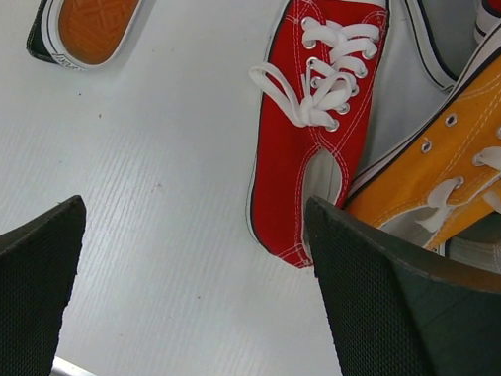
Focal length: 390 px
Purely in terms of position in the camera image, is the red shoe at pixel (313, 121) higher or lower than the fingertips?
The red shoe at pixel (313, 121) is higher in the camera image.
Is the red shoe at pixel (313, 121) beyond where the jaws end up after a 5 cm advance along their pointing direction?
Yep
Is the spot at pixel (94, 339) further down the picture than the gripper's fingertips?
Yep.
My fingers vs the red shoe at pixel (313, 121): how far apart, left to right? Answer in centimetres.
Estimate: 8.5 cm right.
